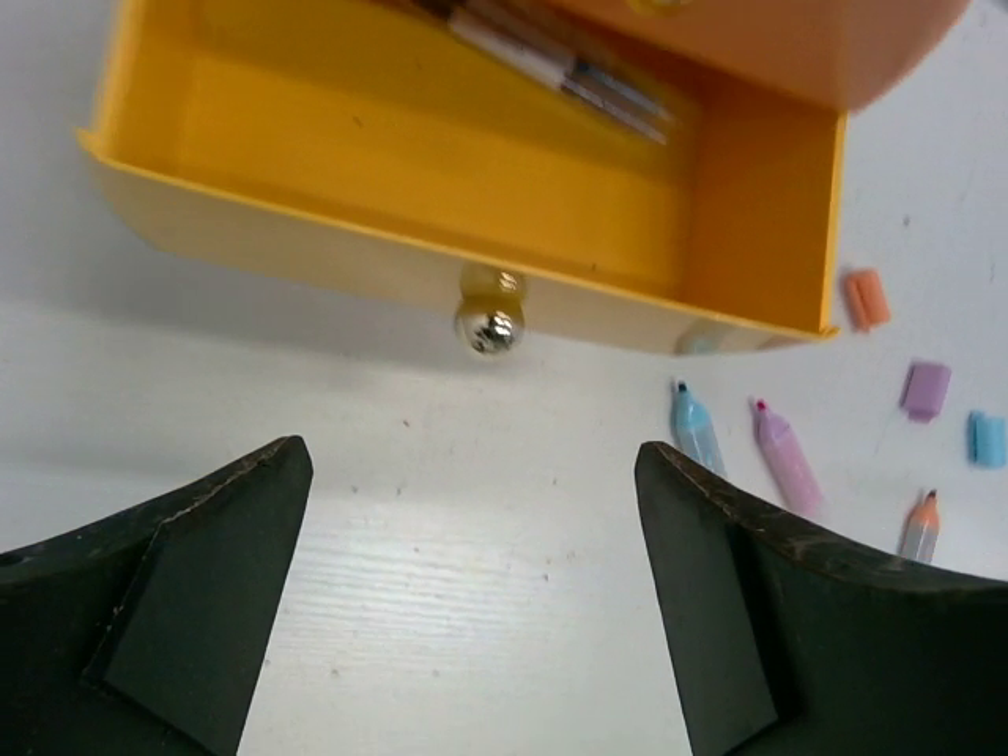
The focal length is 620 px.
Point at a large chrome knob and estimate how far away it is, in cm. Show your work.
Position in the image: (489, 315)
Opposite edges: (457, 310), (522, 312)
Size in pixels = √((522 - 457)² + (312 - 310)²) = 65 px
Actual size ≈ 2.1 cm
Distance from the camera = focal length × actual size / size in pixels = 620 × 2.1 / 65 = 20.0 cm
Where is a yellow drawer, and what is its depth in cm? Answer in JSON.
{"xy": [323, 142], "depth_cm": 21.8}
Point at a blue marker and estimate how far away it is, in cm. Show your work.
Position in the image: (690, 421)
Opposite edges: (676, 436), (713, 426)
Size in pixels = √((713 - 676)² + (436 - 426)²) = 38 px
Actual size ≈ 2.4 cm
Distance from the camera = focal length × actual size / size in pixels = 620 × 2.4 / 38 = 39.2 cm
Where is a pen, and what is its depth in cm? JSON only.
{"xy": [922, 523], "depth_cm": 46.9}
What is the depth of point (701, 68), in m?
0.259
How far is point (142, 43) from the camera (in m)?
0.154
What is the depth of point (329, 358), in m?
0.313
